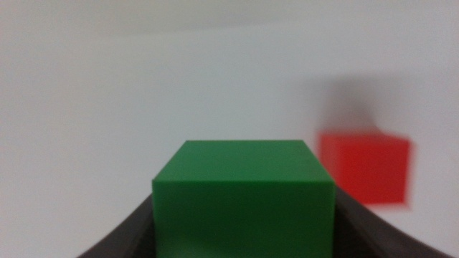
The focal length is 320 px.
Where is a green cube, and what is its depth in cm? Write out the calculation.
Location: (244, 190)
Edges: (153, 199), (333, 199)
Apparent size = 333 - 153 = 180 px
Physical size ~ 5.1 cm
Distance from the camera = focal length * physical size / apparent size = 320 * 5.1 / 180 = 9.1 cm
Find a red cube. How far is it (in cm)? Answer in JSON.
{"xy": [363, 157], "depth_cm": 20.4}
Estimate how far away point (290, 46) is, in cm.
25.1
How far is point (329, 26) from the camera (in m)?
0.251
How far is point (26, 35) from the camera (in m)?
0.243
